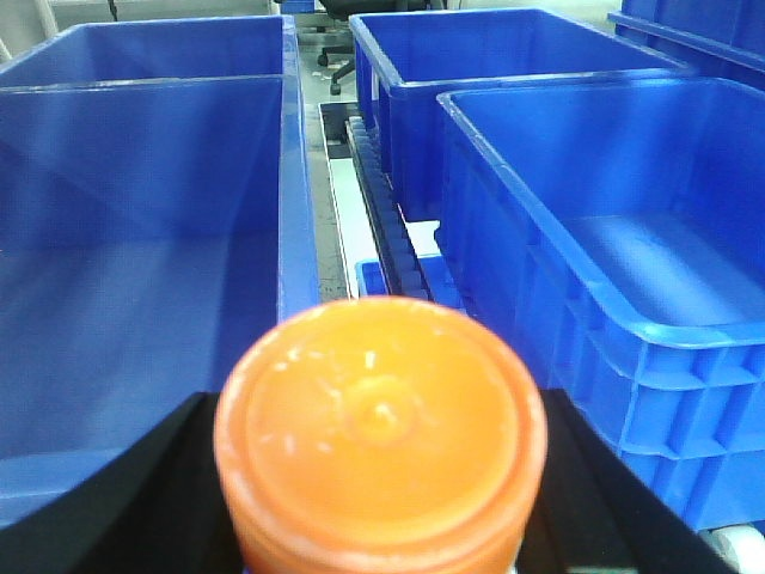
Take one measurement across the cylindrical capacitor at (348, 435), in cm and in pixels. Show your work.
Real span ≈ 4.8 cm
Edges: (214, 435), (546, 435)
Span in pixels = 546 − 214 = 332 px
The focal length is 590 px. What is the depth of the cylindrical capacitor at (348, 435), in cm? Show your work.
Depth = focal length × real span / span in pixels = 590 × 4.8 / 332 = 8.5 cm
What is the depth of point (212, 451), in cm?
9.9
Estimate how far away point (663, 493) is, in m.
0.325
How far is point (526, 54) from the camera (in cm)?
102.9
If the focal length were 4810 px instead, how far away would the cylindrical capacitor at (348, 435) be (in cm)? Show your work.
Depth = focal length × real span / span in pixels = 4810 × 4.8 / 332 = 69.5 cm
